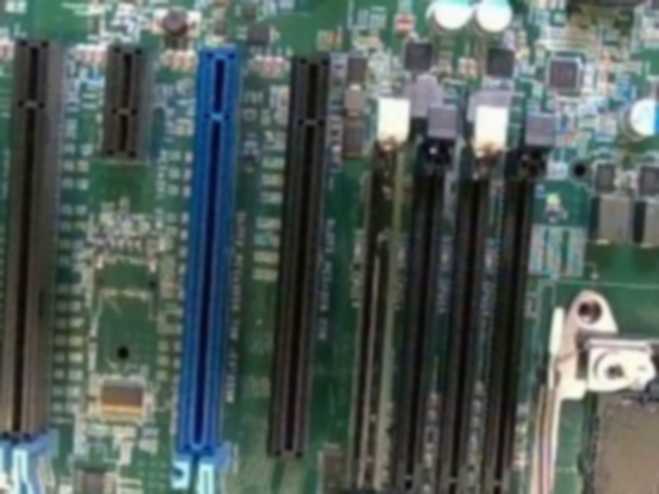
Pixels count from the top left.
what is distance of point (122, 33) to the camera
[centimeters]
Approx. 20.3 cm

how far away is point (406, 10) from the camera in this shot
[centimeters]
Approx. 20.5 cm

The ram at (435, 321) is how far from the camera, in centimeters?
Approx. 20.7 cm

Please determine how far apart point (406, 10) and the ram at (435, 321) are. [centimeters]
Approx. 7.1 cm

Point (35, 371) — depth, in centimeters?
Approx. 19.8 cm

